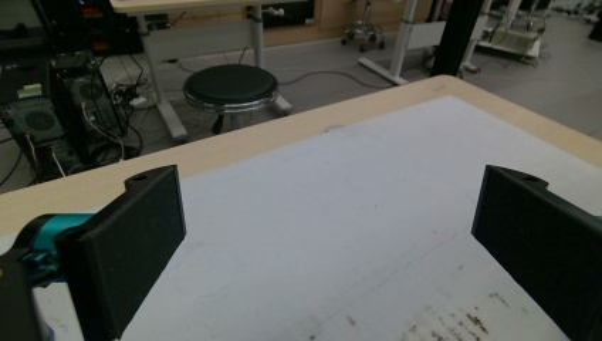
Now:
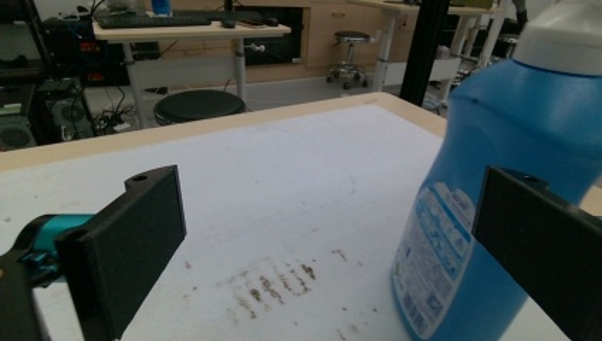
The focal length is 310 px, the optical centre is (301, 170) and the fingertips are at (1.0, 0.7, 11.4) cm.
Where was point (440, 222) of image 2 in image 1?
out of view
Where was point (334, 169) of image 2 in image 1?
[447, 186]
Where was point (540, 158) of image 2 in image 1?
out of view
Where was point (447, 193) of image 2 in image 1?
out of view
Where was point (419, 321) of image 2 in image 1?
out of view
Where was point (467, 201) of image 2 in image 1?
out of view
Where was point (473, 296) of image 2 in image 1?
out of view
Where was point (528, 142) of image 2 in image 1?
out of view
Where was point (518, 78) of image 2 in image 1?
out of view
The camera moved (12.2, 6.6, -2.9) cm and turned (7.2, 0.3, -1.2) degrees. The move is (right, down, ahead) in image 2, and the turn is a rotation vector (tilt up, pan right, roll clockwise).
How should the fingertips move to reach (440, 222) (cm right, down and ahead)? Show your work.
In image 1: out of view, so can't triangulate
Depth by eye ≈ 16.9 cm
Right of the camera = (x - centre x) × depth / focal length = (440 - 301) × 16.9 / 310 = 7.6 cm
Down from the camera = (y - centre y) × depth / focal length = (222 - 170) × 16.9 / 310 = 2.8 cm
Offset = (right, down, depth) - fingertips = (7.6, 2.8, 16.9) - (1.0, 0.7, 11.4) = (6.6, 2.1, 5.5) cm
Would the fingertips close on that exact spot? no
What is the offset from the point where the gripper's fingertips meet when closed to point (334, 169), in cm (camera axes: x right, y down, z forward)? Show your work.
In image 1: (447, 186)
Lens distortion: small
Corrected for the turn = (447, 186) rotated by (-7.2, -0.3, 1.2) degrees = (446, 229)
Shift in x = 446 - 334 = 112 px
Pixels from centre = 446 - 301 = 145 px
Depth = (focal length × move right - pixels from centre × move ahead) / shift = (310 × 12.2 - 145 × (-2.9)) / 112 = (3782 - (-420.5)) / 112 = 4202.5 / 112 = 37.5 cm
Right of the camera = (x - centre x) × depth / focal length = (334 - 301) × 37.5 / 310 = 4.0 cm
Down from the camera = (y - centre y) × depth / focal length = (169 - 170) × 37.5 / 310 = -0.1 cm
Offset = (right, down, depth) - fingertips = (4.0, -0.1, 37.5) - (1.0, 0.7, 11.4) = (3.0, -0.8, 26.1) cm
Would the fingertips close on that exact spot? no
